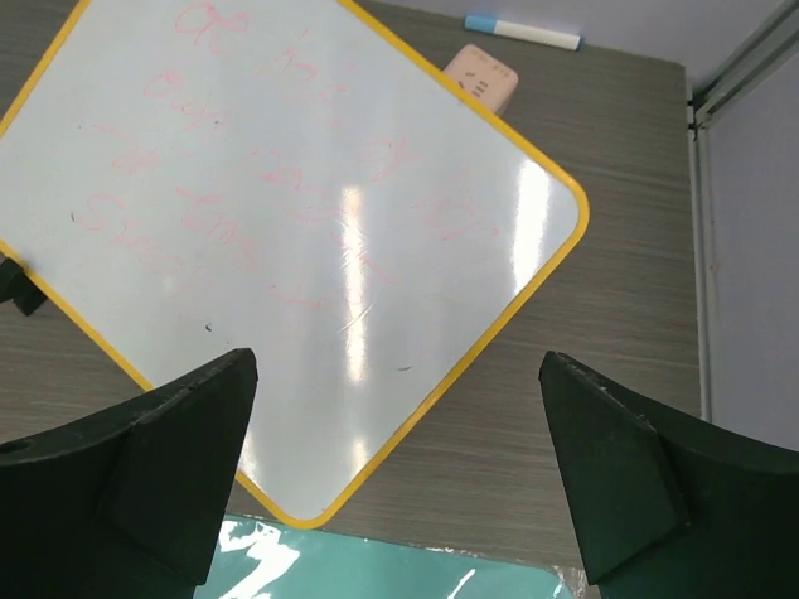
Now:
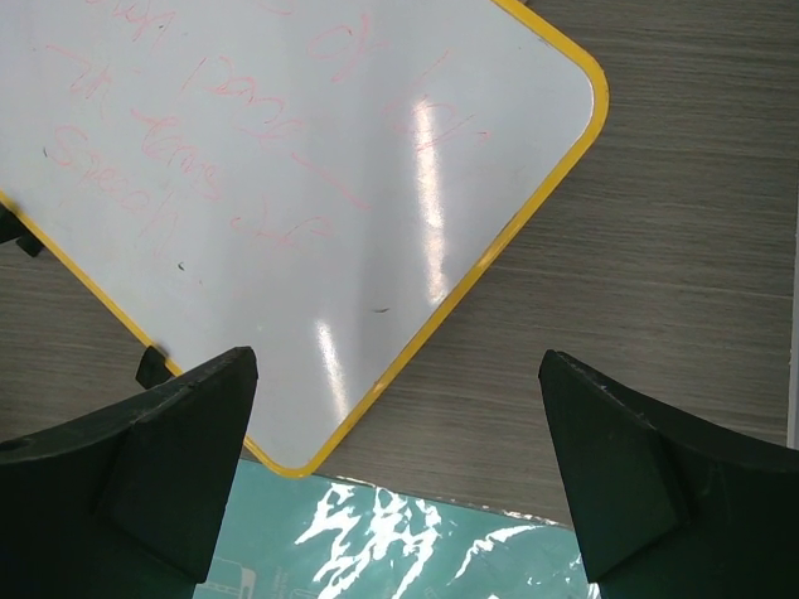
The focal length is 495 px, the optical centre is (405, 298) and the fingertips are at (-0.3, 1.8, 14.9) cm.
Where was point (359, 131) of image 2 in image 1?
[392, 221]
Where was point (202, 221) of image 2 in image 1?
[236, 287]
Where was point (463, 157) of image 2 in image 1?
[478, 246]
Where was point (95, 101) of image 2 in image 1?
[137, 176]
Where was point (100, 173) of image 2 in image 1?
[131, 239]
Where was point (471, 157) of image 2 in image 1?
[485, 247]
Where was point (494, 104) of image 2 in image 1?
[504, 209]
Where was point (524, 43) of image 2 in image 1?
[527, 168]
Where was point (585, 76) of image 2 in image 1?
[572, 194]
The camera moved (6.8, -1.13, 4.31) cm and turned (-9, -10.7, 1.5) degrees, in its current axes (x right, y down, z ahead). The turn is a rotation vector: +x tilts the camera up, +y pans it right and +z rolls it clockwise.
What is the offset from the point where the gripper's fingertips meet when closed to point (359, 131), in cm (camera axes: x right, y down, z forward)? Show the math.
Match in image 1: (392, 221)
Lens distortion: small
Without the rotation = (392, 221) rotated by (9, 10.7, -1.5) degrees = (483, 136)
Parallax in x = 483 - 359 = 124 px
Pixels from centre = 483 - 405 = 78 px
Depth = (focal length * move right - pixels from centre * move ahead) / parallax = (495 * 6.8 - 78 * 4.31) / 124 = (3366 - 336.18) / 124 = 3029.82 / 124 = 24.4 cm
Right of the camera = (x - centre x) * depth / focal length = (359 - 405) * 24.4 / 495 = -2.3 cm
Down from the camera = (y - centre y) * depth / focal length = (131 - 298) * 24.4 / 495 = -8.2 cm
Offset = (right, down, depth) - fingertips = (-2.3, -8.2, 24.4) - (-0.3, 1.8, 14.9) = (-2.0, -10.0, 9.5) cm
Between the fingers? no
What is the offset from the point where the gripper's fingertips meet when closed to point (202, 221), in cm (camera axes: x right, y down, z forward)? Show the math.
Match in image 1: (236, 287)
Lens distortion: small
Without the rotation = (236, 287) rotated by (9, 10.7, -1.5) degrees = (331, 213)
Parallax in x = 331 - 202 = 129 px
Pixels from centre = 331 - 405 = -74 px
Depth = (focal length * move right - pixels from centre * move ahead) / parallax = (495 * 6.8 - (-74) * 4.31) / 129 = (3366 - (-318.94)) / 129 = 3684.94 / 129 = 28.6 cm
Right of the camera = (x - centre x) * depth / focal length = (202 - 405) * 28.6 / 495 = -11.7 cm
Down from the camera = (y - centre y) * depth / focal length = (221 - 298) * 28.6 / 495 = -4.4 cm
Offset = (right, down, depth) - fingertips = (-11.7, -4.4, 28.6) - (-0.3, 1.8, 14.9) = (-11.4, -6.2, 13.7) cm
Between the fingers? no
